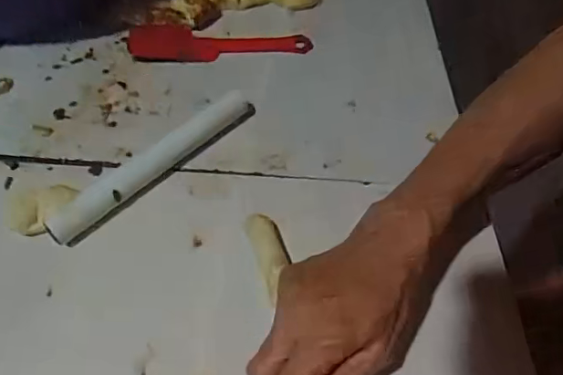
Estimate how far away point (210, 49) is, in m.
0.556
